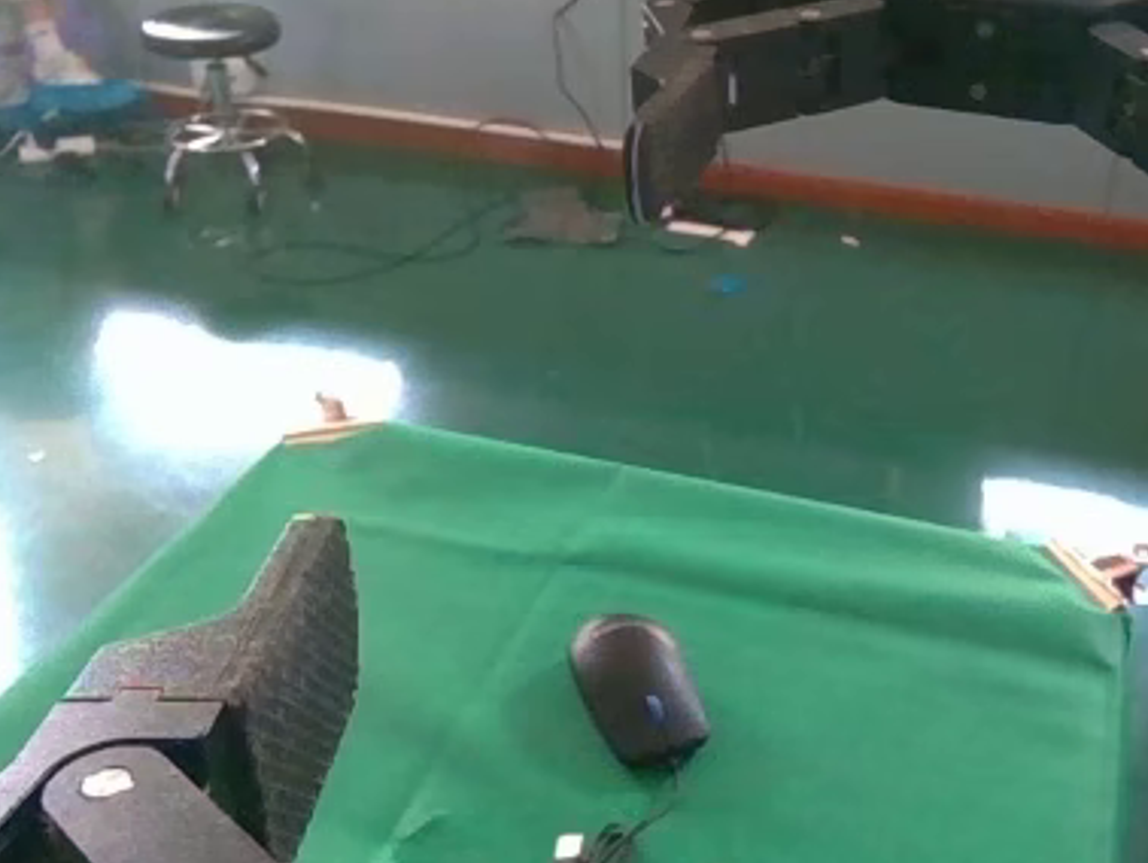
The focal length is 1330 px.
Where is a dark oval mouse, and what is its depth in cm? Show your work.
Location: (642, 685)
Edges: (591, 713), (686, 666)
Size in the image = √((686 − 591)² + (713 − 666)²) = 106 px
True size ≈ 5.4 cm
Distance from the camera = focal length × true size ÷ size in the image = 1330 × 5.4 ÷ 106 = 67.8 cm
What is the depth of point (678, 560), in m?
0.798
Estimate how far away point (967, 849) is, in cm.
63.0
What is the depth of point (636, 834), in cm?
62.6
